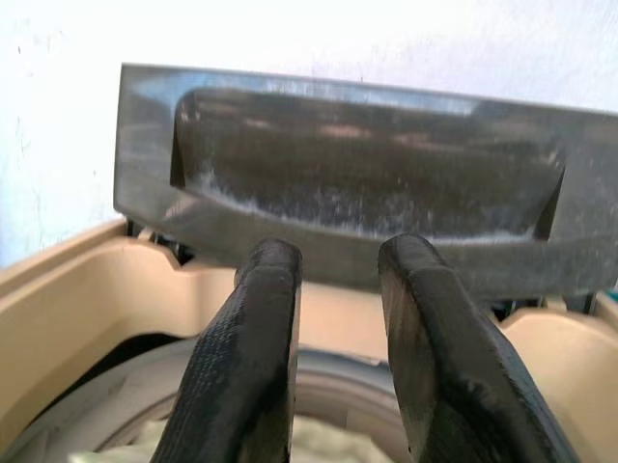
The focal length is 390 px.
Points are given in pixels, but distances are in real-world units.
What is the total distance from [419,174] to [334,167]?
2.73 inches

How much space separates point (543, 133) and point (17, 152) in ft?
2.124

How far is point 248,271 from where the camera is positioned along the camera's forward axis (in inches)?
2.94

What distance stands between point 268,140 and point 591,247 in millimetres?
272

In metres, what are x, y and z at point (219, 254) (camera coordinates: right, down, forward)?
(-0.075, 0.025, 0.329)

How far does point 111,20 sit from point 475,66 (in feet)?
1.400

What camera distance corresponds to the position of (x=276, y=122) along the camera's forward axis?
0.321 metres

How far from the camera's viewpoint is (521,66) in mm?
414

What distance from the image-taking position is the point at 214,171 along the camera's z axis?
0.334 m

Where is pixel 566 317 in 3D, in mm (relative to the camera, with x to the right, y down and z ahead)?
(211, 77, 320)

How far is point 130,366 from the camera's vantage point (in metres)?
0.318

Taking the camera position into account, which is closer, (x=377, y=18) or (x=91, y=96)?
(x=377, y=18)

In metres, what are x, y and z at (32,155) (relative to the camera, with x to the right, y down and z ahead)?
(-0.391, -0.097, 0.555)

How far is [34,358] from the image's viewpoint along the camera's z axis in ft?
0.839

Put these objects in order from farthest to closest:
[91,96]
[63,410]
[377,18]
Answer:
1. [91,96]
2. [377,18]
3. [63,410]

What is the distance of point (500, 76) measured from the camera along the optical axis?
42.0cm

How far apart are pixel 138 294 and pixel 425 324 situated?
31.0 cm

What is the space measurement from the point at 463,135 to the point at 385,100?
0.067 m

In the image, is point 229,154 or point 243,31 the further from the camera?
point 243,31

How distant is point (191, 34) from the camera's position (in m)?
0.459

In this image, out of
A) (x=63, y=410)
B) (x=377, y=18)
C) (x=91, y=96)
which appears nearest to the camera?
(x=63, y=410)

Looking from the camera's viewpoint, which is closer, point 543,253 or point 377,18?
point 543,253

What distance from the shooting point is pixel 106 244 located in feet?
1.055
